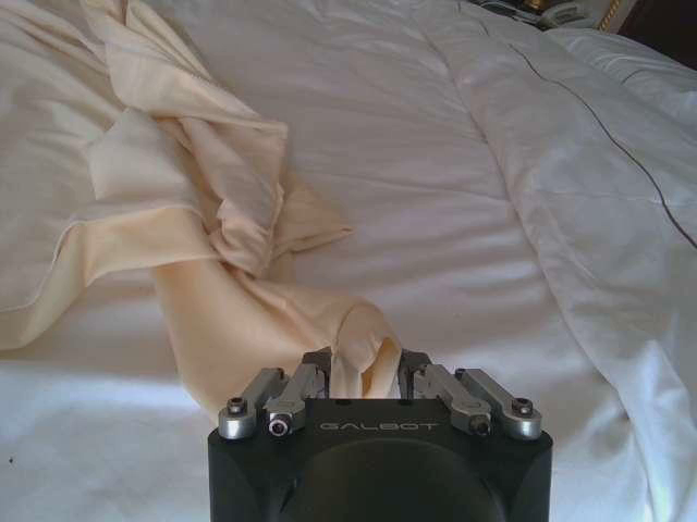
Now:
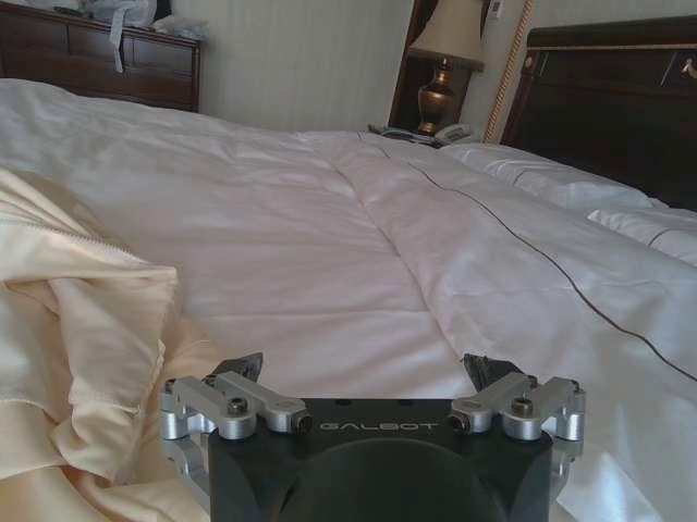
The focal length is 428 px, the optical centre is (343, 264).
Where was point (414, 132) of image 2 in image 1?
[518, 7]
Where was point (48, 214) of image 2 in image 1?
[179, 54]
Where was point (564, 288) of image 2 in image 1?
[651, 201]
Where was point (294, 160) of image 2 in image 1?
[387, 26]
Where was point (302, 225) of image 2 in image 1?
[394, 99]
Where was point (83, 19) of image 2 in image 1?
out of view
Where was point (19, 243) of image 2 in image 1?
[155, 79]
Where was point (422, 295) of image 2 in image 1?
[505, 185]
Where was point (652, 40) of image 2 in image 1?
out of view
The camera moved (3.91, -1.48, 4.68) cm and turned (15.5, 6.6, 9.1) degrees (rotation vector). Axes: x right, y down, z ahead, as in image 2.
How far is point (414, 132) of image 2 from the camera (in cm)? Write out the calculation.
In image 1: (518, 7)
Lens distortion: small
Corrected for the turn = (518, 7) rotated by (-15.5, -6.6, -9.1) degrees = (419, 134)
Parallax in x = 419 - 414 = 5 px, too small to triangulate
Depth ≈ 247.5 cm
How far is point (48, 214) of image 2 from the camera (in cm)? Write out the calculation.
In image 1: (179, 54)
Lens distortion: small
Corrected for the turn = (179, 54) rotated by (-15.5, -6.6, -9.1) degrees = (114, 207)
Parallax in x = 114 - 48 = 66 px
Pixels from centre = 114 - 343 = -229 px
Depth = (focal length · move right - pixels from centre · move ahead) / parallax = (428 · 3.91 - (-229) · 4.68) / 66 = (1673.48 - (-1071.72)) / 66 = 2745.2 / 66 = 41.6 cm
